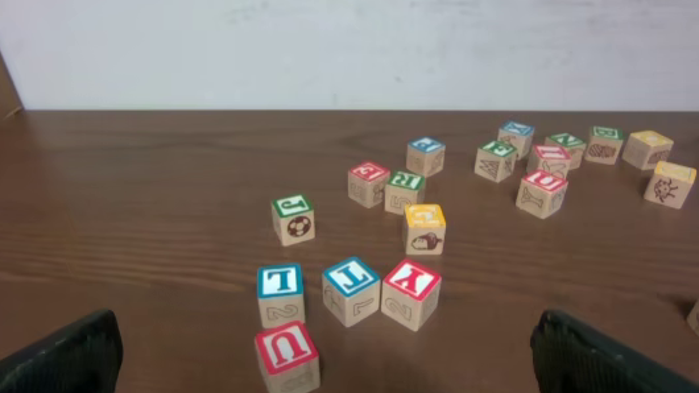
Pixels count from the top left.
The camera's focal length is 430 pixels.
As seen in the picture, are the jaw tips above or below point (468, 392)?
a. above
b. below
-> a
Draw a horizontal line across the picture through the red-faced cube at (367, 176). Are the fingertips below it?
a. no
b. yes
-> b
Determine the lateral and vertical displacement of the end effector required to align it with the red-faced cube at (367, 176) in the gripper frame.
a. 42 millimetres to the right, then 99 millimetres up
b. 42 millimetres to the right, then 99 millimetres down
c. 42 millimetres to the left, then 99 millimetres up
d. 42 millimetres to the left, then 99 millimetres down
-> b
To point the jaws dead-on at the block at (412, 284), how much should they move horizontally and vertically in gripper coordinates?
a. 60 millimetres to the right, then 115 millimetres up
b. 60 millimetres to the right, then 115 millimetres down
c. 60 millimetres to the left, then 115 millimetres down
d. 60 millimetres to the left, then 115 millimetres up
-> b
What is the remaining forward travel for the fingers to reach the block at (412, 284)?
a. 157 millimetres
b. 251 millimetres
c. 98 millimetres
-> a
